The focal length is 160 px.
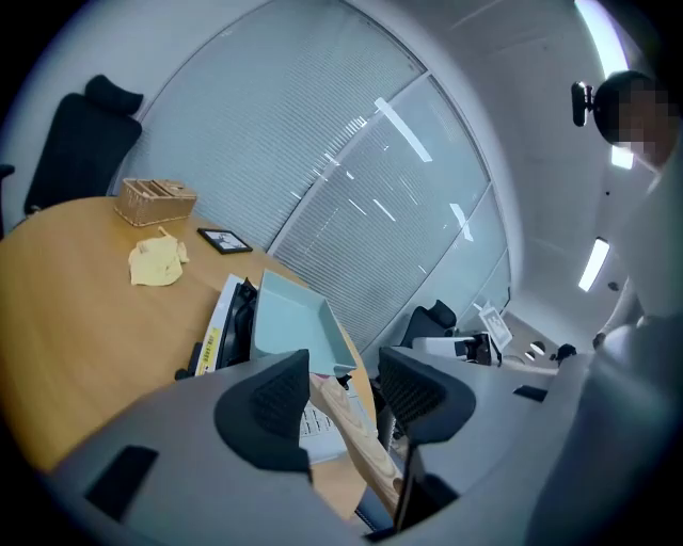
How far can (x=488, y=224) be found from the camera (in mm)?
1265

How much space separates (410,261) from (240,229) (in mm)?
1081

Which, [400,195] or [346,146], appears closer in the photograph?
[346,146]

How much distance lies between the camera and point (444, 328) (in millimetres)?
1279

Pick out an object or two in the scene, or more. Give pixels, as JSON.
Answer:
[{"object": "handle", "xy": [358, 427]}]

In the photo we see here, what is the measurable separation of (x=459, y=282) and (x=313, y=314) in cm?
165.6

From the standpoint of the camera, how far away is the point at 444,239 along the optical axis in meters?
1.133

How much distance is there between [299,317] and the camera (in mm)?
303

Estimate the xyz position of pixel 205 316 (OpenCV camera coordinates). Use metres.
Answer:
(-0.268, 0.087, 0.255)

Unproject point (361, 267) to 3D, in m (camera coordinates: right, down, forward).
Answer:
(0.120, -0.031, 1.001)

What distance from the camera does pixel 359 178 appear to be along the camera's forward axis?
0.781 metres

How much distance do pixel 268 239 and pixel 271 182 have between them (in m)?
0.280

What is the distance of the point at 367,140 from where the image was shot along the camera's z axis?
703mm

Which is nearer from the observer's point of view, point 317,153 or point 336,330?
point 336,330

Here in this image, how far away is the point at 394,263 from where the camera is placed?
1071 mm

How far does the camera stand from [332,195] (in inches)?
30.72

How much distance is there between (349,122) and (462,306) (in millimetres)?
2109

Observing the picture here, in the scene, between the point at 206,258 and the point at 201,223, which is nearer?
the point at 206,258
